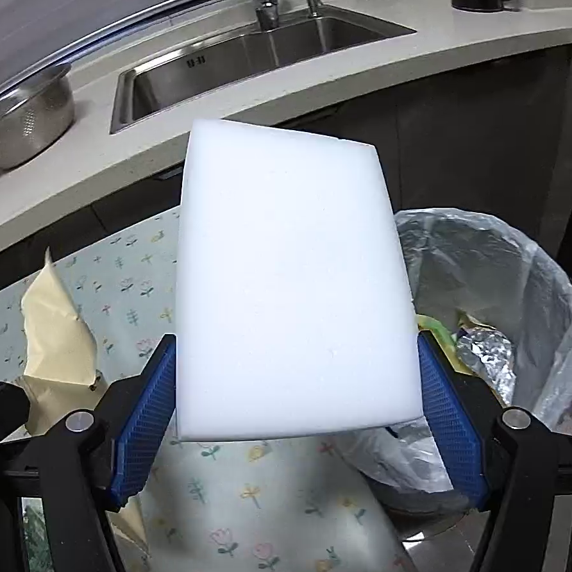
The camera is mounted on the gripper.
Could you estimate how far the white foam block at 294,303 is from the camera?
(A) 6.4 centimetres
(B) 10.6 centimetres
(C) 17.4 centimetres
(B)
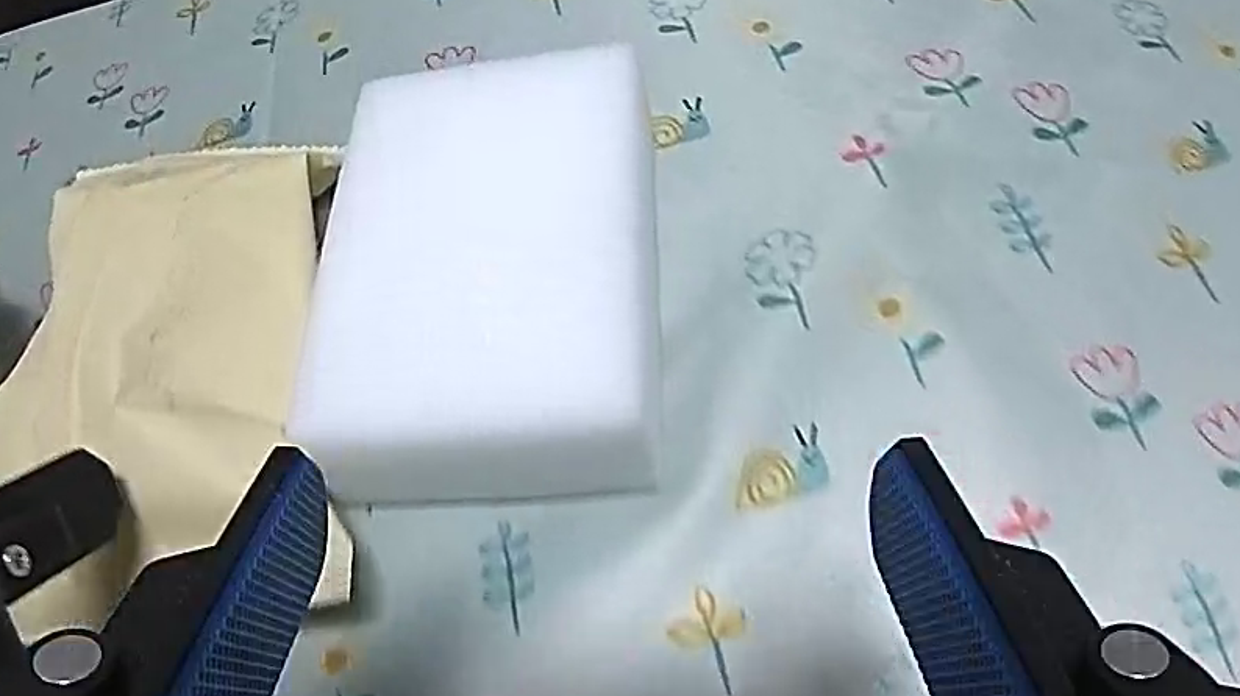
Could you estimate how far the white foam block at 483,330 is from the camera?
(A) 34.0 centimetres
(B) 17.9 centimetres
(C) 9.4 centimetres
(B)
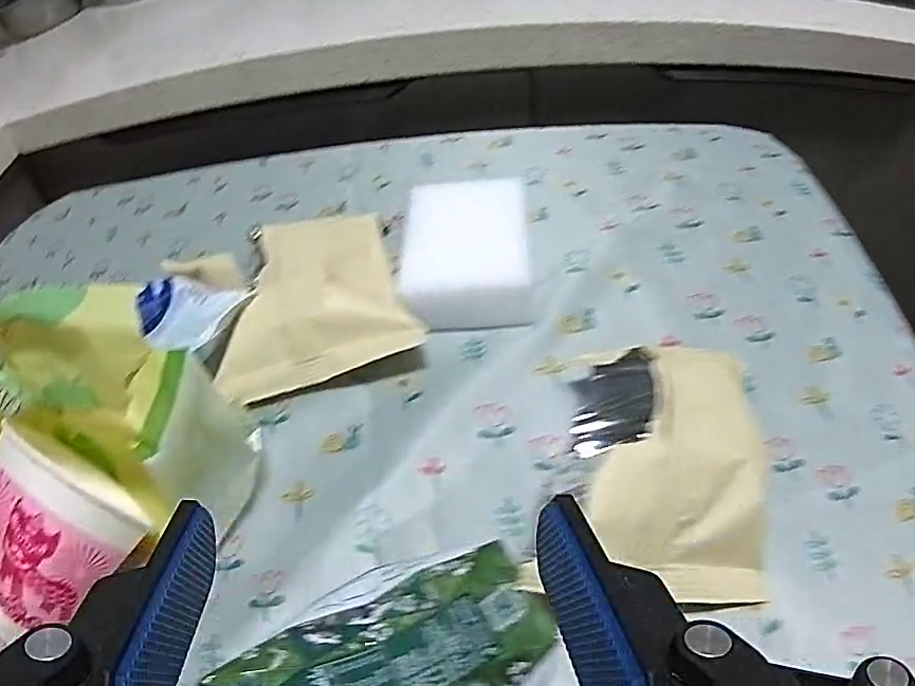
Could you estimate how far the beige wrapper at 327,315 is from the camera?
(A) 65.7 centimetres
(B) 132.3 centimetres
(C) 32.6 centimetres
(C)
